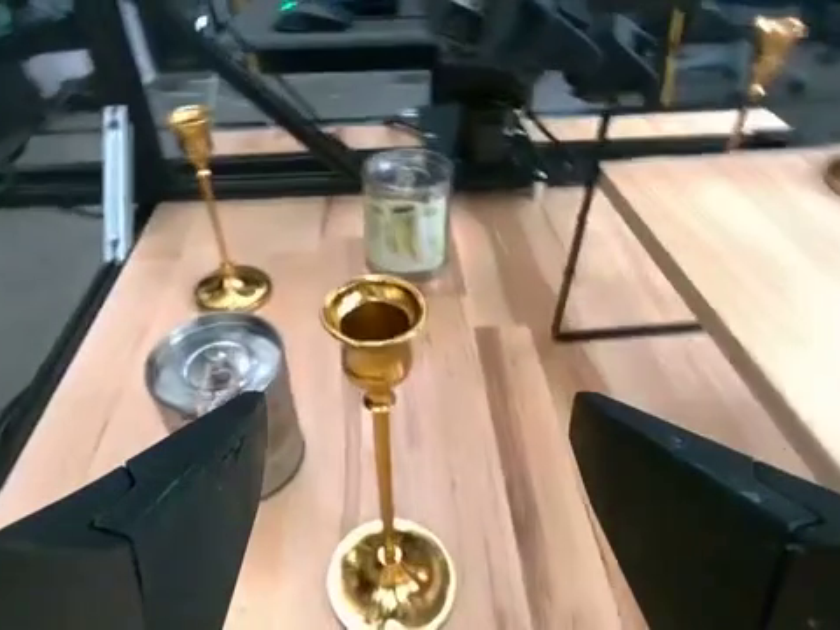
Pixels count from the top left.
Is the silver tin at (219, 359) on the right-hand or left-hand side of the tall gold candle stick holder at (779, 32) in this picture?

left

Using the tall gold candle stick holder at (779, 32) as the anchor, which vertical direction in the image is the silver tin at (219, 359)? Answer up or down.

down

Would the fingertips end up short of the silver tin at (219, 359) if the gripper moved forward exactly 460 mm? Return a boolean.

false

